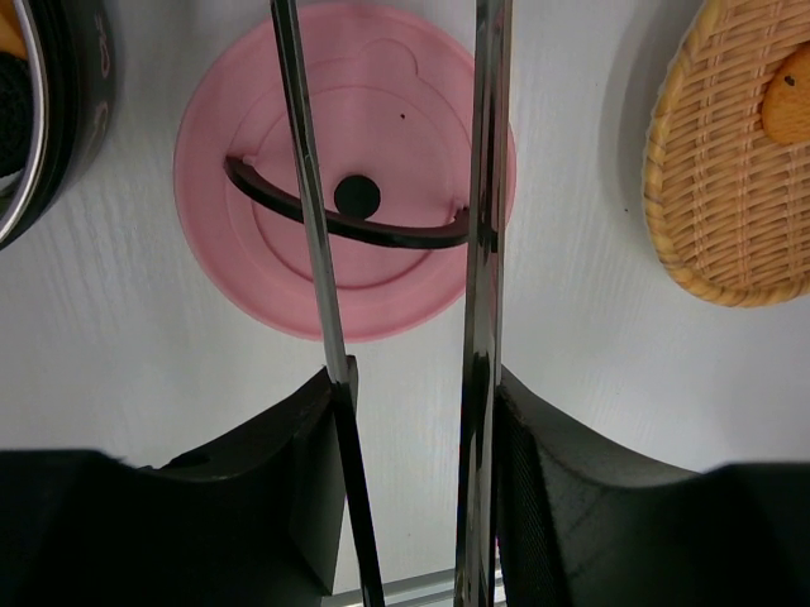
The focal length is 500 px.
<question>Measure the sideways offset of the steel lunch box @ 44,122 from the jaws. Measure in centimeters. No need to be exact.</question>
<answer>My estimate is 8 cm left.</answer>
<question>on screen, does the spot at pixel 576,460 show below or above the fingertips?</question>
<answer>The spot at pixel 576,460 appears below the fingertips in the image.</answer>
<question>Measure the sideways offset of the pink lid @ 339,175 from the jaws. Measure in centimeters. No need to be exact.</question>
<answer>My estimate is 3 cm left.</answer>
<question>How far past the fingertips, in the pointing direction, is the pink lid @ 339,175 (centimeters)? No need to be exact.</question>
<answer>The pink lid @ 339,175: 6 cm.</answer>
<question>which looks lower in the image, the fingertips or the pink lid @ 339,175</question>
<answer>The fingertips are lower in the image.</answer>
